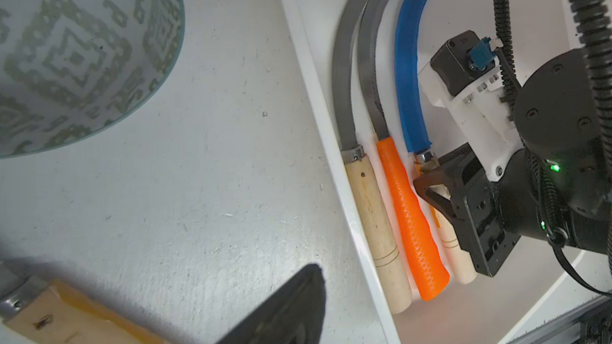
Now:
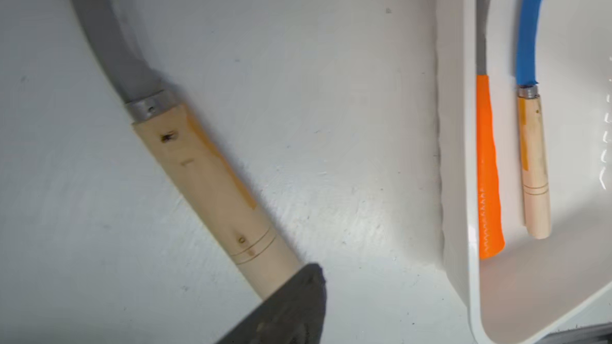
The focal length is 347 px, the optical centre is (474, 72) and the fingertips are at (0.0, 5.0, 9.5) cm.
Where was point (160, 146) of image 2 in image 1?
[37, 333]
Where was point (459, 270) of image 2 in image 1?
[386, 334]
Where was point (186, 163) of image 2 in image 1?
[70, 339]
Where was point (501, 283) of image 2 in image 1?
[433, 330]
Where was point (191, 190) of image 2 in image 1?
out of view
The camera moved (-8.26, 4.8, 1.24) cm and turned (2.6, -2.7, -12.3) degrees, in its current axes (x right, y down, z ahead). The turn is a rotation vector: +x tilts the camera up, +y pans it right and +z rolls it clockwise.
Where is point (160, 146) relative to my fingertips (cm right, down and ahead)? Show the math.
Same point in image 1: (37, 333)
Lens distortion: small
Without the rotation = (37, 333) rotated by (-2.6, 2.7, 12.3) degrees = (21, 246)
Parallax in x = 21 - 160 = -139 px
Pixels from centre = 21 - 474 = -453 px
Depth = (focal length * move right - pixels from centre * move ahead) / parallax = (347 * (-8.26) - (-453) * 1.24) / (-139) = (-2866.22 - (-561.72)) / (-139) = -2304.5 / (-139) = 16.6 cm
Right of the camera ≈ -15.2 cm
Down from the camera ≈ 3.3 cm
Offset = (right, down, depth) - fingertips = (-15.2, 3.3, 16.6) - (0.0, 5.0, 9.5) = (-15.2, -1.7, 7.1) cm
Between the fingers? no
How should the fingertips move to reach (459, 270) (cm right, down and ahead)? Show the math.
Same point in image 1: (386, 334)
Lens distortion: small
Without the rotation = (386, 334) rotated by (-2.6, 2.7, 12.3) degrees = (344, 331)
Parallax in x = 344 - 459 = -115 px
Pixels from centre = 344 - 474 = -130 px
Depth = (focal length * move right - pixels from centre * move ahead) / parallax = (347 * (-8.26) - (-130) * 1.24) / (-115) = (-2866.22 - (-161.2)) / (-115) = -2705.02 / (-115) = 23.5 cm
Right of the camera ≈ -1.1 cm
Down from the camera ≈ 12.5 cm
Offset = (right, down, depth) - fingertips = (-1.1, 12.5, 23.5) - (0.0, 5.0, 9.5) = (-1.1, 7.5, 14.0) cm
Between the fingers? no
